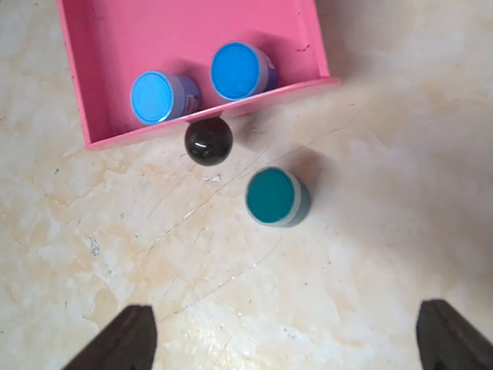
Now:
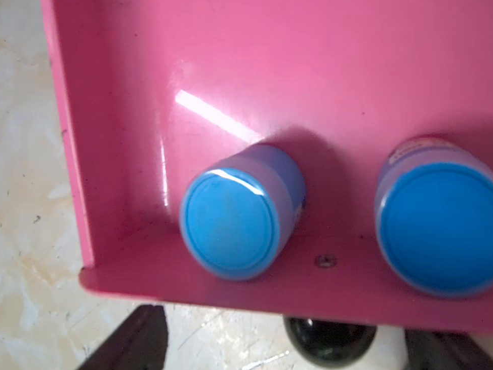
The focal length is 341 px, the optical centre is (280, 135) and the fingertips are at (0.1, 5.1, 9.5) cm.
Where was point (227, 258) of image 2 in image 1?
[151, 112]
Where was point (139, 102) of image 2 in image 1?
[112, 67]
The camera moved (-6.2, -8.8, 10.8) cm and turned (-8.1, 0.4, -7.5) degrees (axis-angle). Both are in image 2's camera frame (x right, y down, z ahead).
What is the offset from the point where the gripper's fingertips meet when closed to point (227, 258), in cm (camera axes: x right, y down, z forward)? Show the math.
Same point in image 1: (151, 112)
Lens distortion: small
Corrected for the turn = (151, 112) rotated by (8.1, -0.4, 7.5) degrees = (153, 45)
Parallax in y = 45 − 258 = -213 px
Pixels from centre = 45 − 135 = -90 px
Depth = (focal length × move down − pixels from centre × move ahead) ÷ parallax = (341 × (-8.8) − (-90) × 10.8) ÷ (-213) = (-3000.8 − (-972)) ÷ (-213) = -2028.8 ÷ (-213) = 9.5 cm
Right of the camera ≈ -1.5 cm
Down from the camera ≈ 3.2 cm
Offset = (right, down, depth) − fingertips = (-1.5, 3.2, 9.5) − (0.1, 5.1, 9.5) = (-1.6, -1.9, 0.0) cm
Would closing now pinch that exact spot? maybe
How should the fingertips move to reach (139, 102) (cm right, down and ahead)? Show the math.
Same point in image 1: (112, 67)
Lens distortion: small
Corrected for the turn = (112, 67) rotated by (8.1, -0.4, 7.5) degrees = (116, -8)
Parallax in y = -8 − 102 = -110 px
Pixels from centre = -8 − 135 = -143 px
Depth = (focal length × move down − pixels from centre × move ahead) ÷ parallax = (341 × (-8.8) − (-143) × 10.8) ÷ (-110) = (-3000.8 − (-1544.4)) ÷ (-110) = -1456.4 ÷ (-110) = 13.2 cm
Right of the camera = (x − centre x) × depth ÷ focal length = (139 − 280) × 13.2 ÷ 341 = -5.5 cm
Down from the camera = (y − centre y) × depth ÷ focal length = (102 − 135) × 13.2 ÷ 341 = -1.3 cm
Offset = (right, down, depth) − fingertips = (-5.5, -1.3, 13.2) − (0.1, 5.1, 9.5) = (-5.6, -6.4, 3.7) cm
Would closing now pinch that exact spot? no
